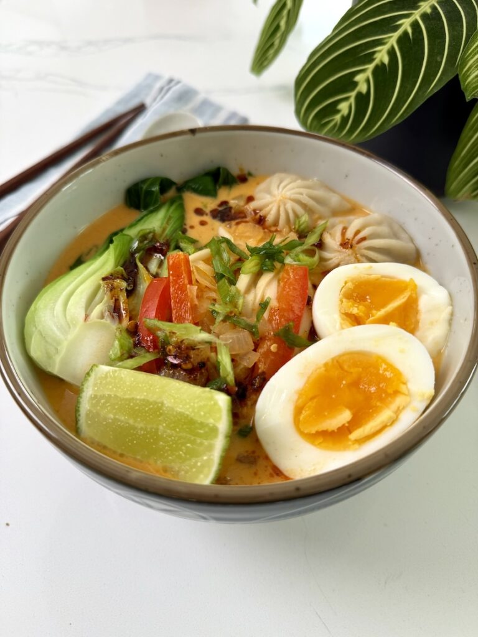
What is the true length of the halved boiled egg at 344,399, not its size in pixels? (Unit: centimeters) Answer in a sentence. At full length, the halved boiled egg at 344,399 measures close to 5.7 centimetres.
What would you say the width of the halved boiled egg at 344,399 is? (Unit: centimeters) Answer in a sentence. To fit around the halved boiled egg at 344,399, the fingers should spread 3.7 centimetres.
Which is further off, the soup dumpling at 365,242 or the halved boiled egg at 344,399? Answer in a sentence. In terms of distance to the camera, between the soup dumpling at 365,242 and the halved boiled egg at 344,399 the larger belongs to the soup dumpling.
